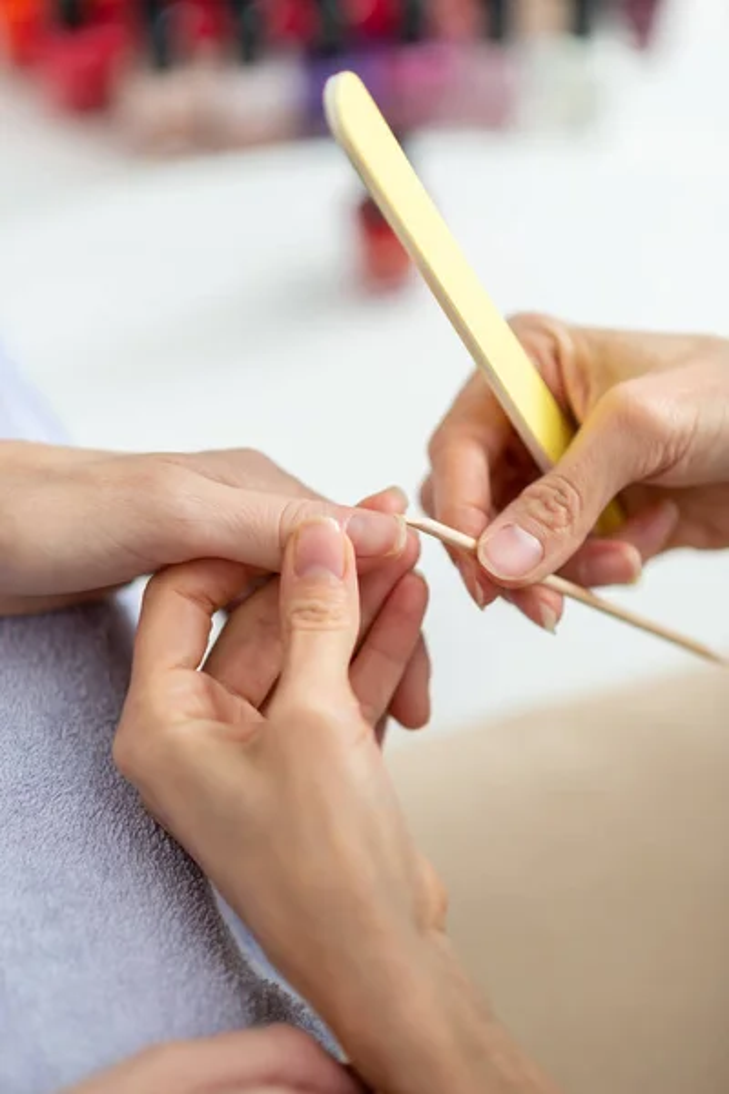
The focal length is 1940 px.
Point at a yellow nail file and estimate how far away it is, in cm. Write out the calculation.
Pixel: (449, 274)
Opposite edges: (332, 77), (605, 533)
Size in pixels = sqrt((605 - 332)^2 + (533 - 77)^2) = 531 px
True size: about 14.0 cm
Depth = focal length * true size / size in pixels = 1940 * 14.0 / 531 = 51.1 cm
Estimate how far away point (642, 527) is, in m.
0.621
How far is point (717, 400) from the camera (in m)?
0.565
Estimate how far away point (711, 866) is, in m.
0.586
